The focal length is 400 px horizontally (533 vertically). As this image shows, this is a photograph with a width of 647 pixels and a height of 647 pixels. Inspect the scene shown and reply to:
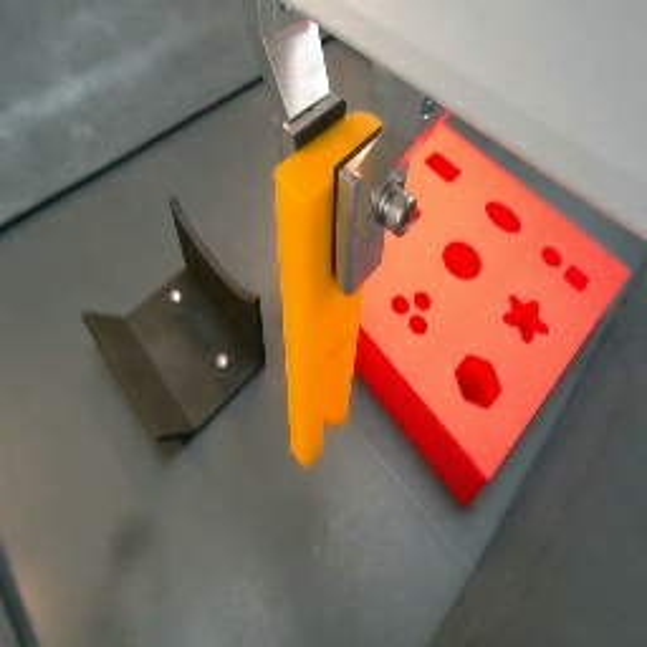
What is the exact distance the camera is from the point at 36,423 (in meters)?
0.33

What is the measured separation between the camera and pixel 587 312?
340mm

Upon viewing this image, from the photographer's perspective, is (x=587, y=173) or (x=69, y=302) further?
(x=69, y=302)

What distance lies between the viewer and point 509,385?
1.000 ft

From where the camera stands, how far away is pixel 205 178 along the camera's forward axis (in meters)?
0.47

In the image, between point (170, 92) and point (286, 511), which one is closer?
point (286, 511)

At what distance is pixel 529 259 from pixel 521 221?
3.9cm

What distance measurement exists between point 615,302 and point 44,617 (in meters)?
0.54

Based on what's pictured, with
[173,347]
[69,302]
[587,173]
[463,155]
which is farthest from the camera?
[463,155]

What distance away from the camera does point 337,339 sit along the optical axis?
0.18 metres

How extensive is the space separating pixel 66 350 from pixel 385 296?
0.29m

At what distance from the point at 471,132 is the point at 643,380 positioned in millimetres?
321

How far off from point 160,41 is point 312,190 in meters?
0.49

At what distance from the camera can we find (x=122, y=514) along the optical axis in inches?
11.87

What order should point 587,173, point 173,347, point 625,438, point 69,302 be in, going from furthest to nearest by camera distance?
1. point 69,302
2. point 173,347
3. point 625,438
4. point 587,173

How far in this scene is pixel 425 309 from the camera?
0.33m

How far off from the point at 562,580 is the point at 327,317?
210mm

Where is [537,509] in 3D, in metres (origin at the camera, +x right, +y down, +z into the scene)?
(0.164, 0.103, 0.290)

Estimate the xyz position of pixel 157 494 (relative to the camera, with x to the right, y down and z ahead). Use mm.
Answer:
(-125, 101, 309)

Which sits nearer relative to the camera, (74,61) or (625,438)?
(625,438)

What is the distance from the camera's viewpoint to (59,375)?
351 millimetres

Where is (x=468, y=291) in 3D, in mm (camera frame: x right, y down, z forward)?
(134, -21, 345)

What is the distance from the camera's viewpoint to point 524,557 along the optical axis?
26.9cm
